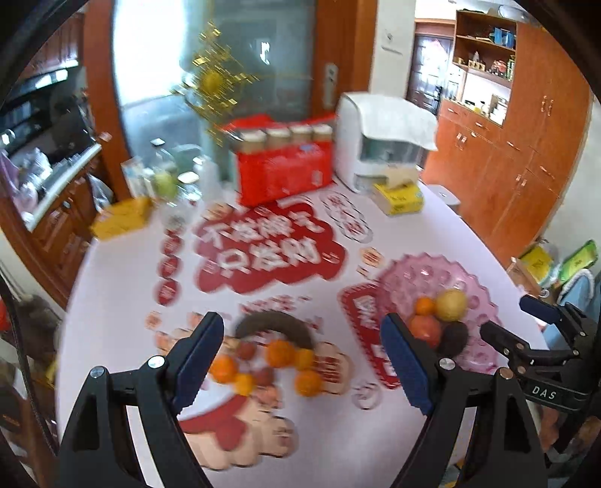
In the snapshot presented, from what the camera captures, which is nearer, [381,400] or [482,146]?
[381,400]

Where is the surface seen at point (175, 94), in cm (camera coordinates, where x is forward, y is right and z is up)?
(47.6, -35.6, 46.4)

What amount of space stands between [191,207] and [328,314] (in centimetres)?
47.8

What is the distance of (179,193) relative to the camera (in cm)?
56.0

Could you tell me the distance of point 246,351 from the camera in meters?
0.321

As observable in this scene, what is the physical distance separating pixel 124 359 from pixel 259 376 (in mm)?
261

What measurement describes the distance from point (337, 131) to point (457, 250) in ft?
1.612

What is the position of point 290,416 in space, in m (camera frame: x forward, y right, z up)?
(0.275, -0.012, -0.235)

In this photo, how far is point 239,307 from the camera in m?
0.400

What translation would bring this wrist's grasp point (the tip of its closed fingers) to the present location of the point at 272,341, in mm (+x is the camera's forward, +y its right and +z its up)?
(229, -43, -107)

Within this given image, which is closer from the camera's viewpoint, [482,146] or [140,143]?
[140,143]

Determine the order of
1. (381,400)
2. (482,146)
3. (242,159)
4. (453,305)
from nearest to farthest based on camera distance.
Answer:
(381,400), (453,305), (242,159), (482,146)

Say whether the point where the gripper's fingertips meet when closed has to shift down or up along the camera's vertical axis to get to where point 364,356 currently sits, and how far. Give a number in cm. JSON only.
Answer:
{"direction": "down", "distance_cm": 13.3}

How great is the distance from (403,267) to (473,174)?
6.173 ft

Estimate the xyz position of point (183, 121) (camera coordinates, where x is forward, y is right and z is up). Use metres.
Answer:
(0.544, -0.347, 0.401)

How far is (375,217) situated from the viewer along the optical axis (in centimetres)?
60.1

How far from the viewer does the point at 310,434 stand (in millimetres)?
256

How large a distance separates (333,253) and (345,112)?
0.402 meters

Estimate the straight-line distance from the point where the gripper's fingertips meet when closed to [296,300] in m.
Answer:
0.289

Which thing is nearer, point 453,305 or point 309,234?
point 453,305

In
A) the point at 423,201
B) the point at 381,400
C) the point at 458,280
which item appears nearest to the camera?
the point at 381,400

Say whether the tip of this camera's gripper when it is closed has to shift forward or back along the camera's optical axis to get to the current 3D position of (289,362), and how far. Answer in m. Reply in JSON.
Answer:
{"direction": "forward", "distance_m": 0.183}

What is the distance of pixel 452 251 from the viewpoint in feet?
1.713

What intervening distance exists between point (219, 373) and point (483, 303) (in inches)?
19.39

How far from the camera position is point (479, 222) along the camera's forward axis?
1.571 meters

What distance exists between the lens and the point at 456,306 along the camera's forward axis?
0.328 m

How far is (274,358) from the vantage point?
310 millimetres
